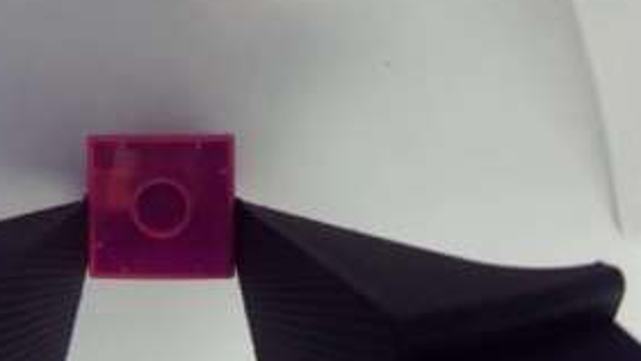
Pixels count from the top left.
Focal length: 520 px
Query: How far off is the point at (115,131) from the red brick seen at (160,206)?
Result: about 0.035 m
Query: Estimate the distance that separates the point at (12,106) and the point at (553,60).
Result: about 0.167 m
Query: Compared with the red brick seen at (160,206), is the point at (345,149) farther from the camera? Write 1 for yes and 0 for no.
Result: 1
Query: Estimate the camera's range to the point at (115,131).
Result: about 0.126 m
